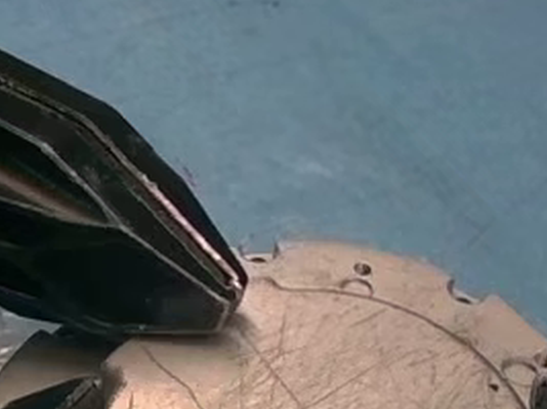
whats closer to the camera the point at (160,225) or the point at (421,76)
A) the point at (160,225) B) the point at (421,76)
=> A
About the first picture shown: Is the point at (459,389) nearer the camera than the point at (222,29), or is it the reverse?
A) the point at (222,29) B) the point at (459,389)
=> B
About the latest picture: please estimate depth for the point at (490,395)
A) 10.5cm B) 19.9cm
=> A
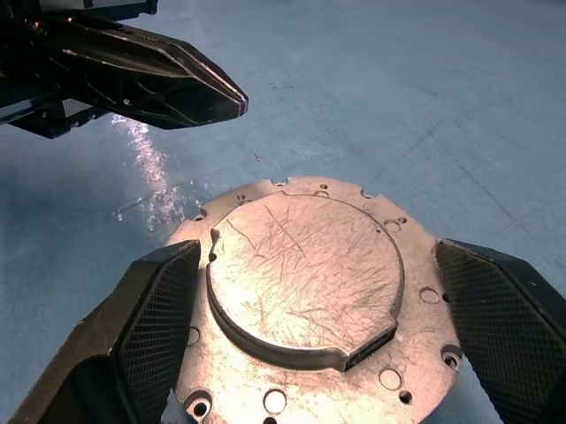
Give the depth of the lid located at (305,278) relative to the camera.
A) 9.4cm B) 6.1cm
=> A
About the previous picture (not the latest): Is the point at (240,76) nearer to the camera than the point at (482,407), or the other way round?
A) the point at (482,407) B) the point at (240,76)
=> A
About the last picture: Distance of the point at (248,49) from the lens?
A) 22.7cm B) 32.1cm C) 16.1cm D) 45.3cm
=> B
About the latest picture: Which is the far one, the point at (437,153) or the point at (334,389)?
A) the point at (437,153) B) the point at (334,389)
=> A
